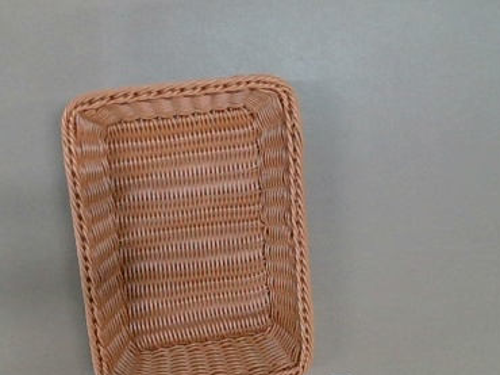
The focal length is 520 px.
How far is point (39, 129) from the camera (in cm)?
59.1
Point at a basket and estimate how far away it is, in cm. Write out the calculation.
Position in the image: (185, 184)
Edges: (77, 250), (304, 225)
Size in the image = √((304 - 77)² + (250 - 225)²) = 228 px
Actual size ≈ 24.3 cm
Depth = focal length · actual size / size in the image = 520 · 24.3 / 228 = 55.4 cm
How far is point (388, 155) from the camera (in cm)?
61.1
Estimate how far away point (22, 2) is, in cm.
56.8
